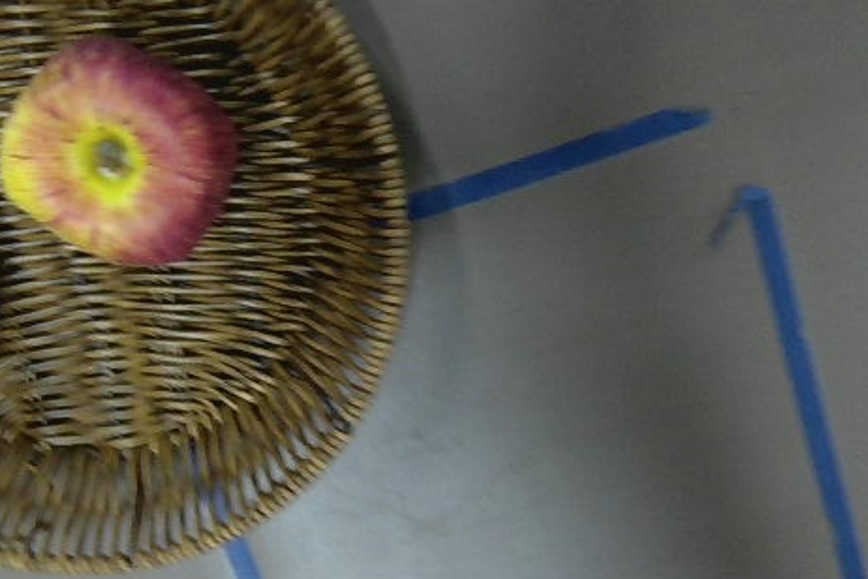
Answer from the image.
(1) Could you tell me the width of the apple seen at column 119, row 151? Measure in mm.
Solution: 65 millimeters
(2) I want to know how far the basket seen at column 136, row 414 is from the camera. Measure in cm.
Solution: 34.1 centimeters
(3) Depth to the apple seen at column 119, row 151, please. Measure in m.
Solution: 0.257 meters
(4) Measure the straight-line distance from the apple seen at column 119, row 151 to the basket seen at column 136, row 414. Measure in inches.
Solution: 4.8 inches
